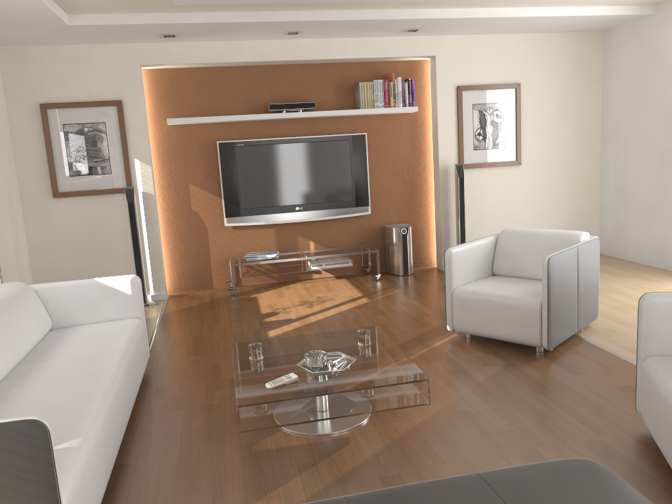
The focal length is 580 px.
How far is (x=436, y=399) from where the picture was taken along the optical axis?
320 cm

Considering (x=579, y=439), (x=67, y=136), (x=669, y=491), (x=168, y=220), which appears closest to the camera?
(x=669, y=491)

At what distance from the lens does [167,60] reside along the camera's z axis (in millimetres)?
5617

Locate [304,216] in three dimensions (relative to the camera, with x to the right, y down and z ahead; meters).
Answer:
(-0.34, -0.38, 6.30)

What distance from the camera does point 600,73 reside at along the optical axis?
6.55 metres

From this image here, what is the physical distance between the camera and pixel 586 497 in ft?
5.53

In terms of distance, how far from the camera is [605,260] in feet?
21.2

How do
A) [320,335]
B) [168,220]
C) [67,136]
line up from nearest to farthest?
[320,335], [67,136], [168,220]

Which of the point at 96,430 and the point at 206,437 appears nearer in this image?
the point at 96,430

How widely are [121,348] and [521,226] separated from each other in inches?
190

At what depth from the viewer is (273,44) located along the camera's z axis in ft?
19.0

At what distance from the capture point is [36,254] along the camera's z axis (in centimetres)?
565

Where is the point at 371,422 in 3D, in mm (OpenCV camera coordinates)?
(180, 873, 2985)

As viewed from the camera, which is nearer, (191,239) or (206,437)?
(206,437)

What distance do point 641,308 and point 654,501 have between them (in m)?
0.84

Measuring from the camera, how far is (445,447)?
269 centimetres

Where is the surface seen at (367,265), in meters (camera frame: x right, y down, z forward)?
(0.36, 0.15, 6.61)

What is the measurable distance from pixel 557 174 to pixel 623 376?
375 centimetres

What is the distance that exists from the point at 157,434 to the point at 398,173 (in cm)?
427

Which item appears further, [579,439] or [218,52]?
[218,52]

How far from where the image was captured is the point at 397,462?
2584 millimetres

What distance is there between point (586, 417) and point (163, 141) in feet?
15.5

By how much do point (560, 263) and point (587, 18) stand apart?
328 cm
